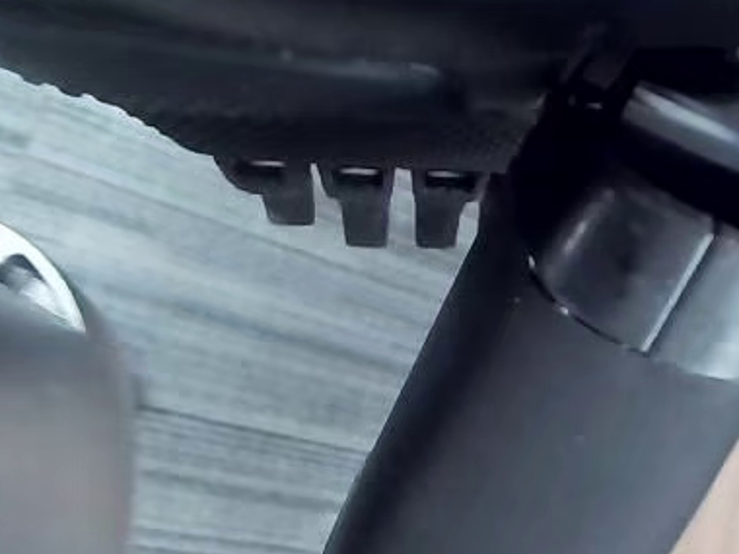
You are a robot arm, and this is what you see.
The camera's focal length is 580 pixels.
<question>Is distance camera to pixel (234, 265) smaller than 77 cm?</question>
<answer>Yep.</answer>
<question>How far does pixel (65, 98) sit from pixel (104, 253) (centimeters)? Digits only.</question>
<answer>14.1</answer>
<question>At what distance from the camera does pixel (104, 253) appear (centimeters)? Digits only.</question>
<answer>57.2</answer>
